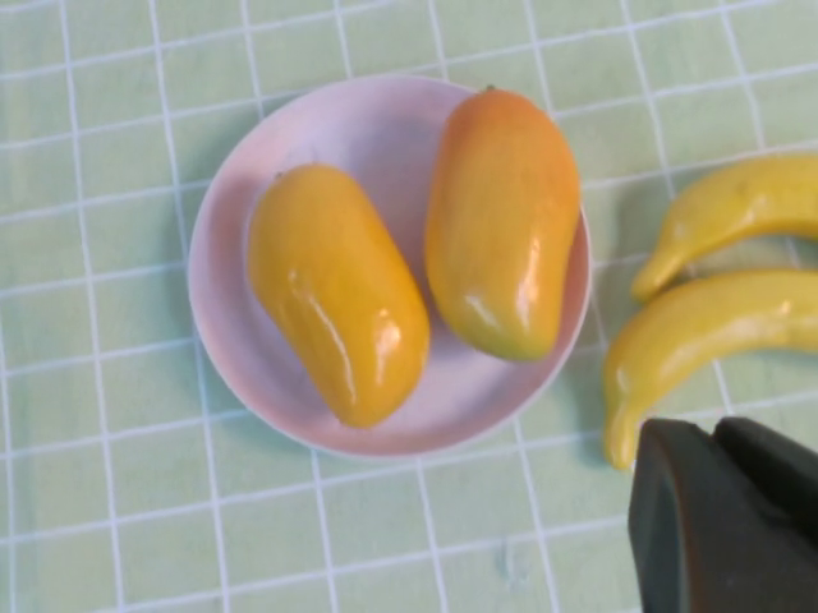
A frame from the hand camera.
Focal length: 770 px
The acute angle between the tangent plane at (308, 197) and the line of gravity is 80 degrees.
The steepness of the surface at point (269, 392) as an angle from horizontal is 47 degrees.
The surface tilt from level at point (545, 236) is 32 degrees.
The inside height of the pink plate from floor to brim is 1.8 cm.
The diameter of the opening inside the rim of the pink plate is 17.7 cm.
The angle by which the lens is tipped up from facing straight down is 14 degrees.
